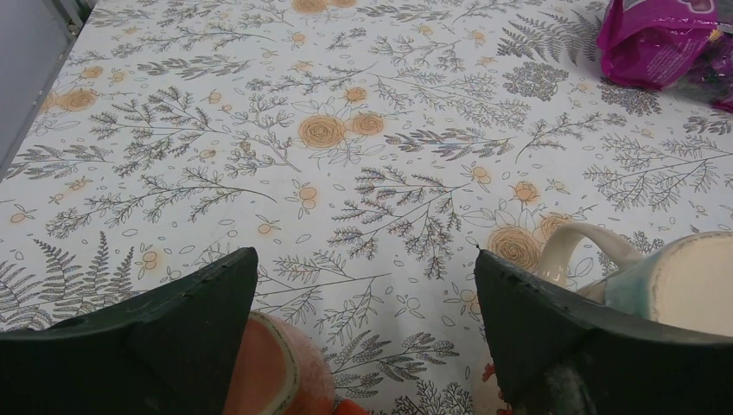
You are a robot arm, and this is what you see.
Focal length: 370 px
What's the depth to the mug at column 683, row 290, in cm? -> Depth: 10.4 cm.
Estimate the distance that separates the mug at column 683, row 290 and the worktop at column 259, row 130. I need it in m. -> It comes to 0.295 m.
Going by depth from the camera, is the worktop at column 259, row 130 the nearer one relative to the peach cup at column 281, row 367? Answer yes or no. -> no
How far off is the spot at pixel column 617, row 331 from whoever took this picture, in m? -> The depth is 0.069 m.
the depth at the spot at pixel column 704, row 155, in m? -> It's about 0.321 m away.
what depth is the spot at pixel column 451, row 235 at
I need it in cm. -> The depth is 26.8 cm.
